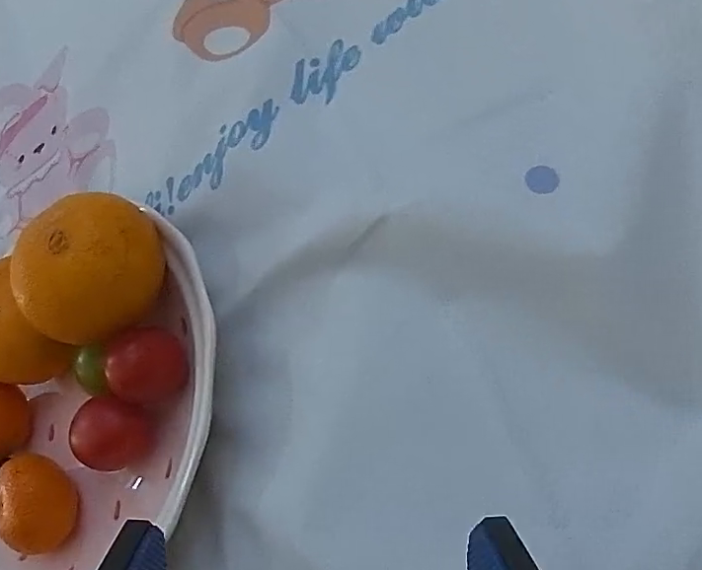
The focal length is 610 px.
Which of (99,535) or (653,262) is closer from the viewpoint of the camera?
(653,262)

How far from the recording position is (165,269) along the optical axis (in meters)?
0.235

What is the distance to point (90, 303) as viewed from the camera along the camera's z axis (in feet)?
0.687

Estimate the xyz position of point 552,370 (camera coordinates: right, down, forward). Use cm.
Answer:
(5.7, 2.3, 16.3)

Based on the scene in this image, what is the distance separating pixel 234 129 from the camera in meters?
0.247

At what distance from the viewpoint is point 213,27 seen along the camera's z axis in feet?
0.895

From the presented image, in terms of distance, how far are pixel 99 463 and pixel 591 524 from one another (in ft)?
0.600

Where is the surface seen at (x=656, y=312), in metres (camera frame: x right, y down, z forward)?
(0.084, 0.005, 0.152)

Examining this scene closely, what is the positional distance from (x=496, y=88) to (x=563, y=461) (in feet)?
0.399

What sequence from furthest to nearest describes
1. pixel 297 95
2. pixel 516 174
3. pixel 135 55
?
pixel 135 55, pixel 297 95, pixel 516 174

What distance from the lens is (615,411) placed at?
151mm

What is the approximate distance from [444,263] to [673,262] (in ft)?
0.229

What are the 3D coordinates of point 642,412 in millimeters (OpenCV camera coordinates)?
(79, 32, 148)

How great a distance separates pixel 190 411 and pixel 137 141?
13.9cm

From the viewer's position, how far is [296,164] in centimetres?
22.8

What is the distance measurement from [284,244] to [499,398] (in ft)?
0.316

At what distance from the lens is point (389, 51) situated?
0.727 feet

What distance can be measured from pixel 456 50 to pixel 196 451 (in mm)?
167

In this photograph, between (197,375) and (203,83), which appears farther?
(203,83)

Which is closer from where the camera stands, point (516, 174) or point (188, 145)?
point (516, 174)

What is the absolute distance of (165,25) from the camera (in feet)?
0.956

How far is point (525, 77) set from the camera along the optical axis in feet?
0.626

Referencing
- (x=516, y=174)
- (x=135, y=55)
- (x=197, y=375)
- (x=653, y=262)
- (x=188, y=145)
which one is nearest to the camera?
(x=653, y=262)
